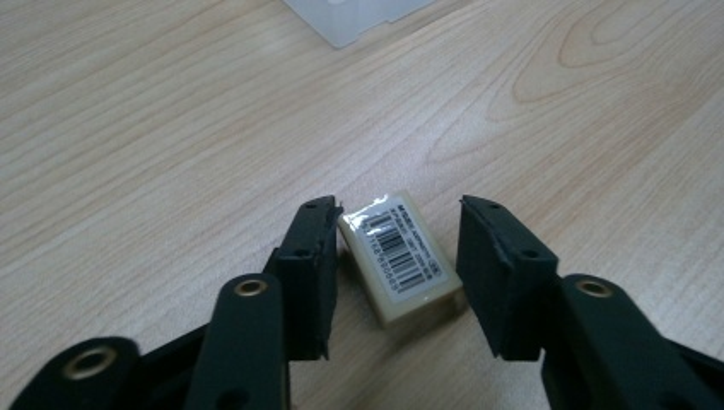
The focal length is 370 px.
The small block appears at a camera distance of 0.095 metres.
Side to side, the width of the small block is about 0.022 metres.
